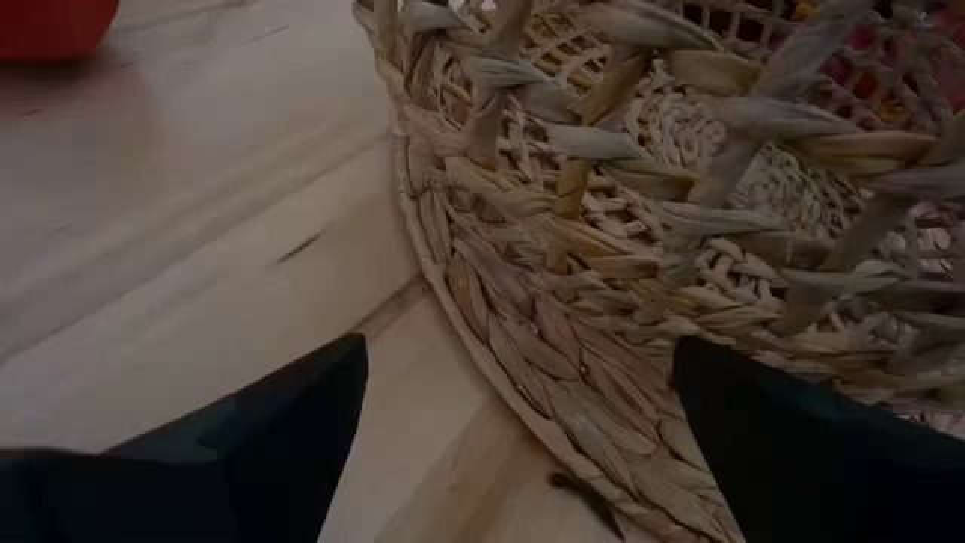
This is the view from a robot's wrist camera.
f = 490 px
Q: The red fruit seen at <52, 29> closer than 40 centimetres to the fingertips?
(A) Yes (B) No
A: (A)
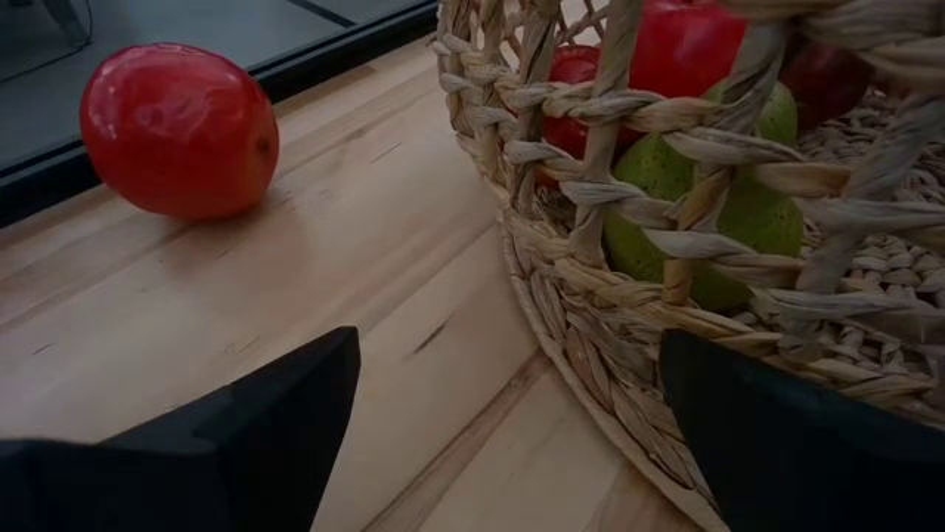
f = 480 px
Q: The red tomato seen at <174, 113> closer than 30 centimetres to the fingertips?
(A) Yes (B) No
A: (A)
